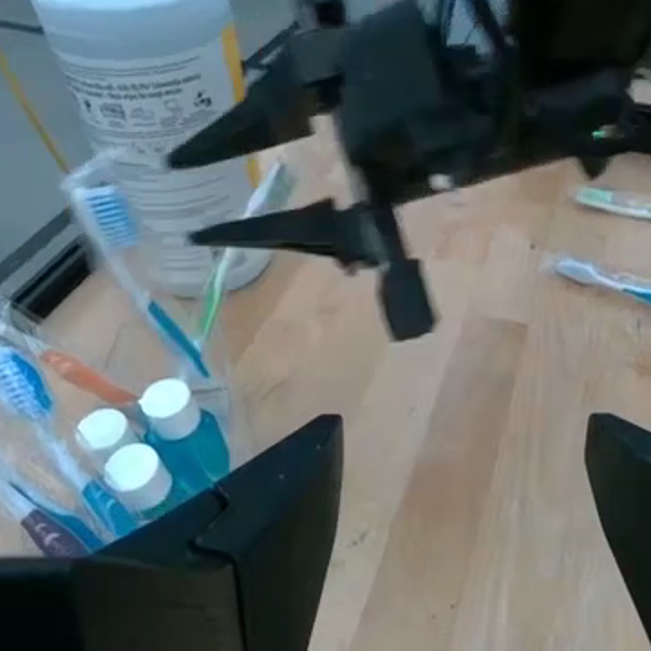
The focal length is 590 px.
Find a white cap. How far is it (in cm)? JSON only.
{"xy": [140, 480], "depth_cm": 24.2}
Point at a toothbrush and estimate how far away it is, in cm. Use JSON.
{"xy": [581, 272], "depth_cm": 47.3}
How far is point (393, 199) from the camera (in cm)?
26.2
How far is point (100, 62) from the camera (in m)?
0.318
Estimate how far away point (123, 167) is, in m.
0.367
